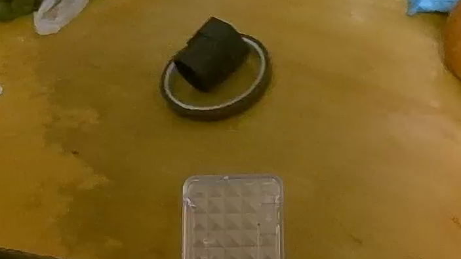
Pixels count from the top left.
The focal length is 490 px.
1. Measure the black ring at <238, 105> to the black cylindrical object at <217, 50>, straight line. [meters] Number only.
0.045
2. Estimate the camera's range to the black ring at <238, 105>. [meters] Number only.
0.364
